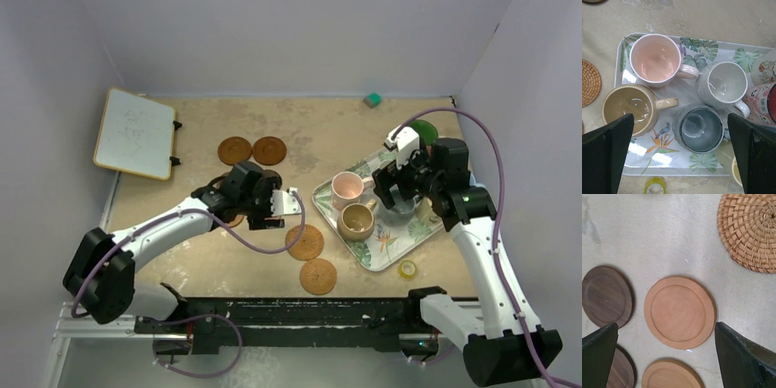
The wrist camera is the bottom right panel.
**Need depth of the spot at pixel (627, 288) from the camera. Measure in millimetres.**
257 mm

**Need depth of the spot at pixel (596, 245) from the camera. Measure in millimetres.**
271 mm

**Need depth of the dark coaster @ (622, 374) from the camera. Measure in millimetres.**
284 mm

**Need depth of the spot at pixel (596, 271) from the camera. Measure in millimetres.**
270 mm

**Need depth of the spot at pixel (696, 256) from the camera. Measure in millimetres.**
224 mm

**Need depth of the spot at pixel (673, 298) from the camera. Measure in millimetres.**
237 mm

**I'd like the distance from the camera to the spot at pixel (602, 324). Measure in millimetres.**
281 mm

